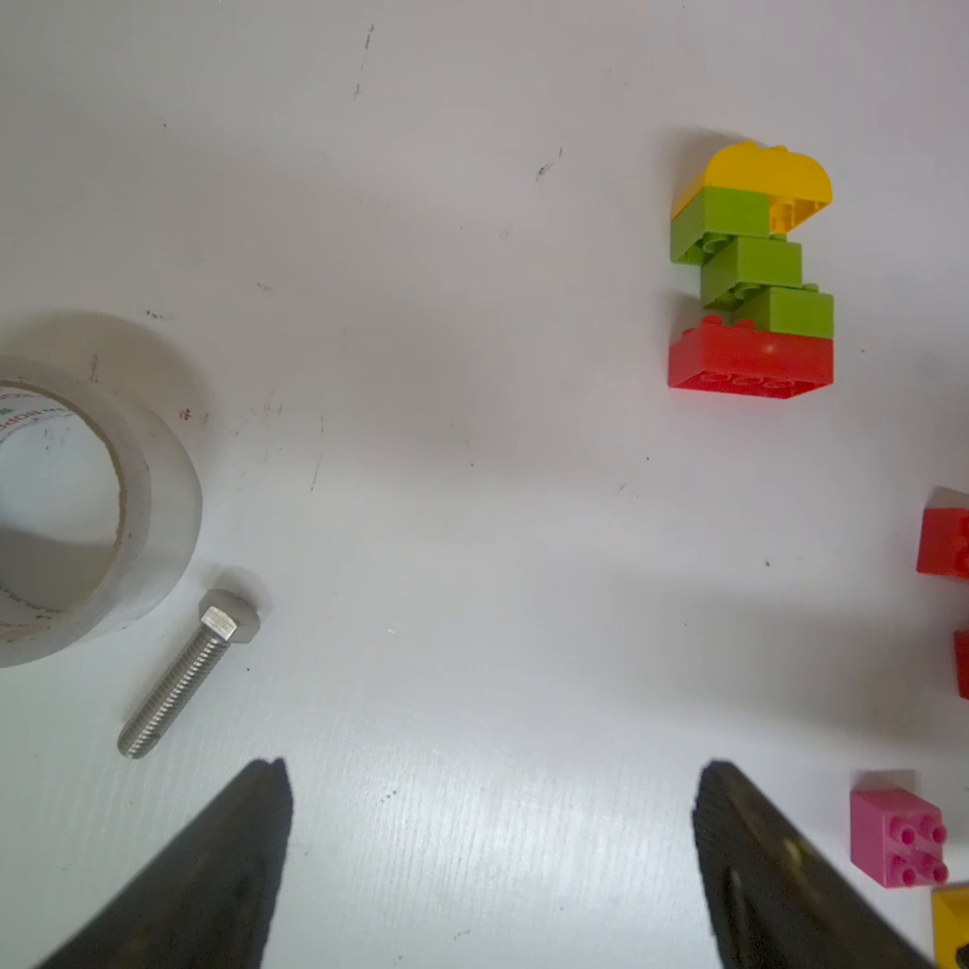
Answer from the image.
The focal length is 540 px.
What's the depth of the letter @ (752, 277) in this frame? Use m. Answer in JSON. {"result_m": 0.240}
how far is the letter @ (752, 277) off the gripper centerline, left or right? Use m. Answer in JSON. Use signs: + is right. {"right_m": 0.115}
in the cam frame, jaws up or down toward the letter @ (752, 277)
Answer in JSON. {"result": "up"}
